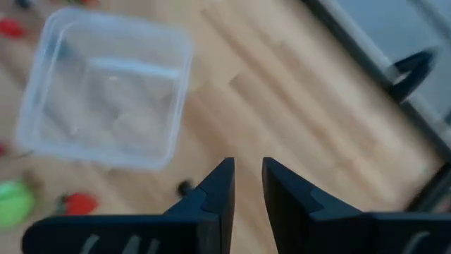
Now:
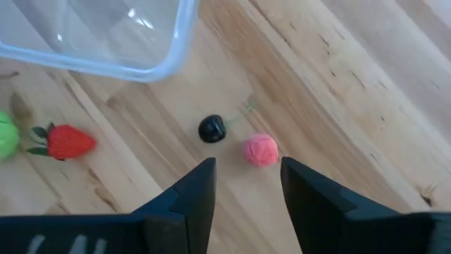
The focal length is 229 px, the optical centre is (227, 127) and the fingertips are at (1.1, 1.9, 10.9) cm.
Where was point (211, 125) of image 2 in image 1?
[186, 187]
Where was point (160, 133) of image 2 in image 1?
[149, 194]
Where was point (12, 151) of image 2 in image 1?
[25, 214]
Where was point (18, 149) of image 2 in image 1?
[28, 213]
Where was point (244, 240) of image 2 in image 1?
out of view
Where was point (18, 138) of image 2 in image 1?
[32, 205]
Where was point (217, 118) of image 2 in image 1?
[189, 182]
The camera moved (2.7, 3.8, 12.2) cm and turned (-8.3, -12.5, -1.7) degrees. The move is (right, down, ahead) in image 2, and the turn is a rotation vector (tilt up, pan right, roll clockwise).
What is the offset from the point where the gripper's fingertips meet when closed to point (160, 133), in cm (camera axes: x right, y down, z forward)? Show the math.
In image 1: (149, 194)
Lens distortion: small
Without the rotation = (149, 194) rotated by (8.3, 12.5, 1.7) degrees = (202, 155)
Shift in x = 202 - 160 = 42 px
Pixels from centre = 202 - 227 = -25 px
Depth = (focal length * move right - pixels from centre * move ahead) / shift = (229 * 2.7 - (-25) * 12.2) / 42 = (618.3 - (-305)) / 42 = 923.3 / 42 = 22.0 cm
Right of the camera = (x - centre x) * depth / focal length = (160 - 227) * 22.0 / 229 = -6.4 cm
Down from the camera = (y - centre y) * depth / focal length = (133 - 127) * 22.0 / 229 = 0.6 cm
Offset = (right, down, depth) - fingertips = (-6.4, 0.6, 22.0) - (1.1, 1.9, 10.9) = (-7.5, -1.3, 11.1) cm
Between the fingers? no
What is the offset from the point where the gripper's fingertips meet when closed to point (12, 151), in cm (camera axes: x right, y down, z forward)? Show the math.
In image 1: (25, 214)
Lens distortion: small
Without the rotation = (25, 214) rotated by (8.3, 12.5, 1.7) degrees = (104, 164)
Shift in x = 104 - 12 = 92 px
Pixels from centre = 104 - 227 = -123 px
Depth = (focal length * move right - pixels from centre * move ahead) / shift = (229 * 2.7 - (-123) * 12.2) / 92 = (618.3 - (-1500.6)) / 92 = 2118.9 / 92 = 23.0 cm
Right of the camera: about -21.9 cm
Down from the camera: about 2.4 cm
Offset = (right, down, depth) - fingertips = (-21.9, 2.4, 23.0) - (1.1, 1.9, 10.9) = (-23.0, 0.5, 12.1) cm
Between the fingers? no
